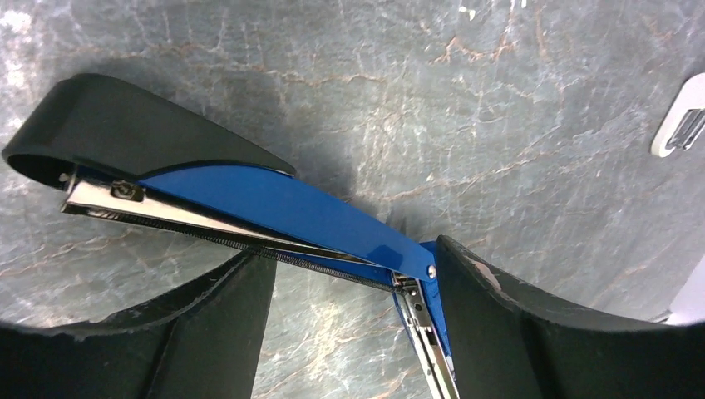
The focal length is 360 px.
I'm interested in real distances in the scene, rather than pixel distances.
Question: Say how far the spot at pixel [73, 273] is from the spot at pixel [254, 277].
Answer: Roughly 6.0 cm

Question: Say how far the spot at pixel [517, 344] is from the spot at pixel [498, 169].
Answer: Roughly 14.9 cm

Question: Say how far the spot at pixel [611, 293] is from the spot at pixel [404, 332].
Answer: Roughly 32.0 cm

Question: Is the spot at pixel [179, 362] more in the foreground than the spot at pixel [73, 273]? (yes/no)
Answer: Yes

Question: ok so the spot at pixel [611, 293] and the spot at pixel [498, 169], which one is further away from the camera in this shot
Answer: The spot at pixel [611, 293]

